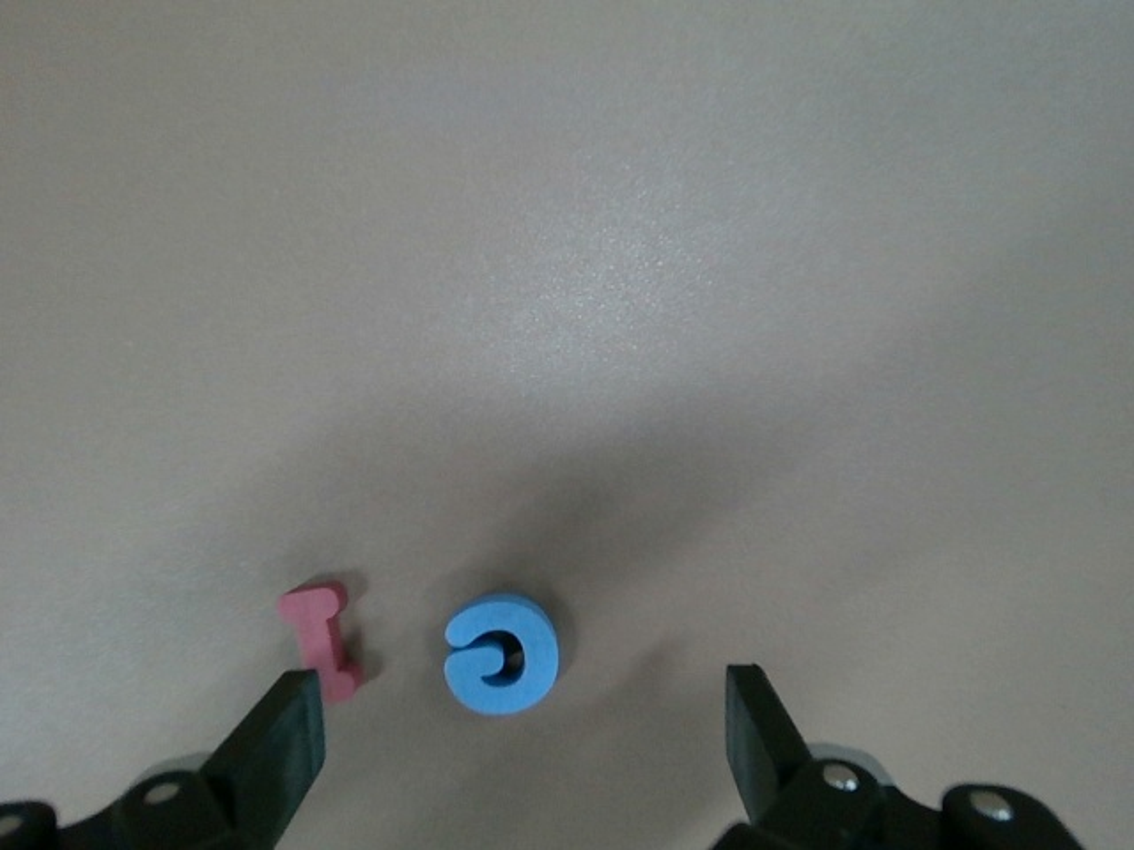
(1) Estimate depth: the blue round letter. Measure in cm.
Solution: 18 cm
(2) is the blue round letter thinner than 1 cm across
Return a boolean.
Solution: false
